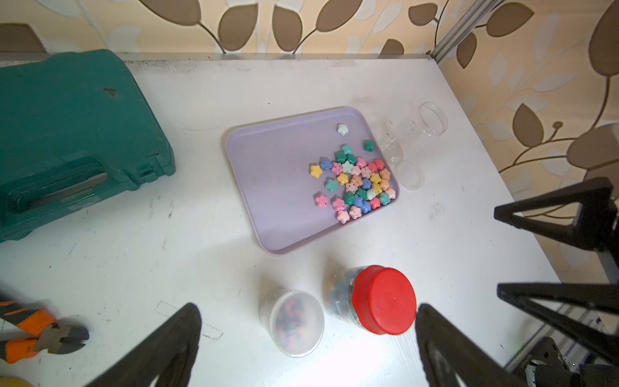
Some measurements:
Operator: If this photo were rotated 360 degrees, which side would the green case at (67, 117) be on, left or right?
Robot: left
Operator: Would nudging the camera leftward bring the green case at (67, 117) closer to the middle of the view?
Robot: yes
